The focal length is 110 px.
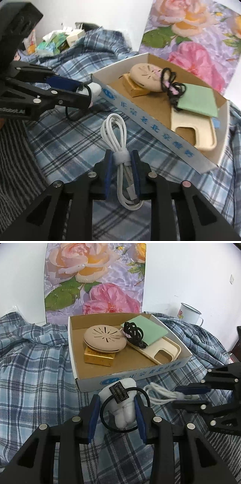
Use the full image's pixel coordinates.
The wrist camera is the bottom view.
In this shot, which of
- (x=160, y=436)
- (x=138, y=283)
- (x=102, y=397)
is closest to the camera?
(x=160, y=436)

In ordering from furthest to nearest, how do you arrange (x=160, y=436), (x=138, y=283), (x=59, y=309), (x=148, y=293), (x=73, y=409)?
(x=148, y=293) > (x=138, y=283) > (x=59, y=309) > (x=73, y=409) > (x=160, y=436)

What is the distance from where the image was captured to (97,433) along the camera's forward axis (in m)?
0.118

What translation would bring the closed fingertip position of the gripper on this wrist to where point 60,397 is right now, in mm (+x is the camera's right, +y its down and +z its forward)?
(-79, 7, 10)

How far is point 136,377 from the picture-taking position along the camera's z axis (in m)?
0.179

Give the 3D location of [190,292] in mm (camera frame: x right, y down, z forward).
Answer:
(383, -387, 439)

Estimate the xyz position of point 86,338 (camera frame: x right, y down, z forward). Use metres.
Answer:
(-0.059, -0.044, 0.188)

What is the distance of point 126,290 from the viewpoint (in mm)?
291

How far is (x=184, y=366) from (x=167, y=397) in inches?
5.13

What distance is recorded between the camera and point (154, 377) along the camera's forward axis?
0.207m

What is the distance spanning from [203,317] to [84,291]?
812 millimetres

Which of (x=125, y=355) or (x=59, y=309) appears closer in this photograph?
(x=125, y=355)

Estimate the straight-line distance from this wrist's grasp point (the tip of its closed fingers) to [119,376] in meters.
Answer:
0.035

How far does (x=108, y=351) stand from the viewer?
18.9 cm

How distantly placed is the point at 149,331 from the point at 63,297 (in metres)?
0.243

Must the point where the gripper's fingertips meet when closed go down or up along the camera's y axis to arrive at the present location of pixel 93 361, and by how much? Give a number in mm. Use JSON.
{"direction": "up", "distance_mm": 43}

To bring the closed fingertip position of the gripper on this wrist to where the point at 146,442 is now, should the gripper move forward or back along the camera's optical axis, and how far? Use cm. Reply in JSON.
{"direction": "back", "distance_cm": 6.6}

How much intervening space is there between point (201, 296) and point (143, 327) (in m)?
0.600

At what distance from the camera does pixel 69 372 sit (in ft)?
0.594

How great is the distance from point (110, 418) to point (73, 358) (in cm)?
9.7

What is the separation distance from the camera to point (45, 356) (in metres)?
0.194

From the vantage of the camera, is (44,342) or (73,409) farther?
(44,342)

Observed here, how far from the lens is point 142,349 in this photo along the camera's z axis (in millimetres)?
244

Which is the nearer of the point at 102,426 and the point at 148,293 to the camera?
the point at 102,426

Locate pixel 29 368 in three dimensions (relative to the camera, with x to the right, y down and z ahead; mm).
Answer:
(-171, 8, 164)

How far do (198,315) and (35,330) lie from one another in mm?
564

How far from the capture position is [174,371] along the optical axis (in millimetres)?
229
